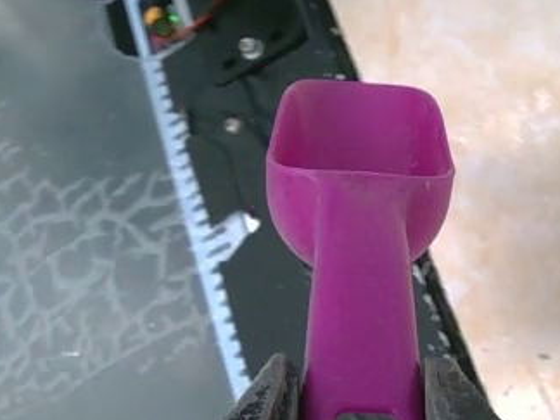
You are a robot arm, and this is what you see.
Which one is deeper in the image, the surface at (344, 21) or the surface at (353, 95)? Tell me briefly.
The surface at (344, 21).
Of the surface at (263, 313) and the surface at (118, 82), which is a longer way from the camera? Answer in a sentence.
It's the surface at (118, 82).
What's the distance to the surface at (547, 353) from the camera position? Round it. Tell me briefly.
Depth: 14 inches.
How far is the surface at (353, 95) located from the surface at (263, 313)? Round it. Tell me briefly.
Best guess: 8 inches.
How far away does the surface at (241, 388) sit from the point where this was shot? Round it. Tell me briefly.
Roughly 17 inches.
